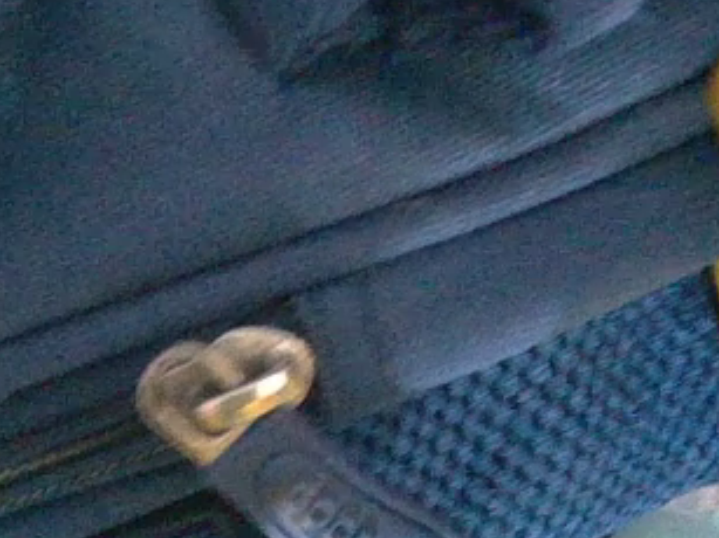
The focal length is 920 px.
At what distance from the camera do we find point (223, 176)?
8.8cm

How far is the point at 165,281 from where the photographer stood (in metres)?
0.089

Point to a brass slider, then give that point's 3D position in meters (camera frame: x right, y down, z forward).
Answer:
(228, 387), at (-0.013, 0.012, 0.091)

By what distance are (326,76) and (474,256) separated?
0.077 ft

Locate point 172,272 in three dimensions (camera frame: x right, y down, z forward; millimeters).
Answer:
(-18, 0, 89)

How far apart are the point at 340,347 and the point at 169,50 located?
0.110 feet

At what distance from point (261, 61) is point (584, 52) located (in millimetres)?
30

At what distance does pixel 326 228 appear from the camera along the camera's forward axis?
9.2cm

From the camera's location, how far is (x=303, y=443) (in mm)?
92

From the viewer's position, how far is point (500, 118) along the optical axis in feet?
0.298

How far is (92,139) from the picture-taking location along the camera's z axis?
0.286 feet

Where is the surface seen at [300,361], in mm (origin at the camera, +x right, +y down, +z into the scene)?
(-6, 9, 92)

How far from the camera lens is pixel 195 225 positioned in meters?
0.088

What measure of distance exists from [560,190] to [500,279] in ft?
0.035

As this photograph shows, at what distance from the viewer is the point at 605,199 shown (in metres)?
0.098
